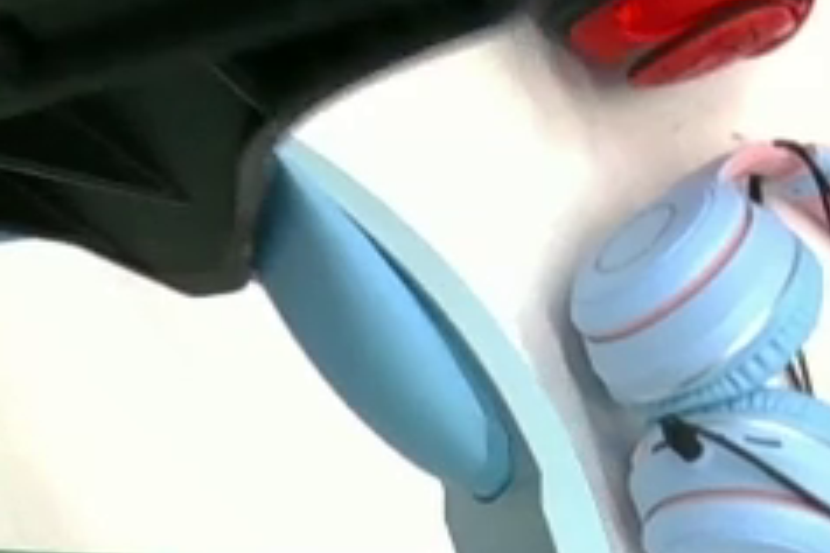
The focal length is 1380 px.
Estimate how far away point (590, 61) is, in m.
0.517
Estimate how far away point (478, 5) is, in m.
0.111
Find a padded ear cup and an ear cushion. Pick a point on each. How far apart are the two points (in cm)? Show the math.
Padded ear cup: at (726, 530), depth ~ 43.6 cm
Ear cushion: at (772, 348), depth ~ 43.2 cm
Gap across the image ~ 5.9 cm
Depth gap = 43.6 - 43.2 = 0.4 cm
Straight-line distance = sqrt(gap across the image**2 + depth gap**2) = sqrt(5.9**2 + 0.4**2) = 5.9 cm
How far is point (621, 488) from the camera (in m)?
0.490
